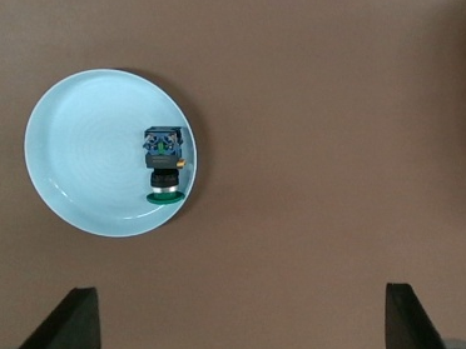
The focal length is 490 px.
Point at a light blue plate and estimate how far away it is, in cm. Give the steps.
Position in the image: (84, 141)
Edge pixels: (110, 70), (110, 235)
Apparent size = 235 - 70 = 165 px
Physical size ≈ 18.1 cm
Depth = focal length · physical size / apparent size = 490 · 18.1 / 165 = 53.8 cm
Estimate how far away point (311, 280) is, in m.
0.552
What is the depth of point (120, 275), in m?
0.559
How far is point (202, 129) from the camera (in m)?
0.521
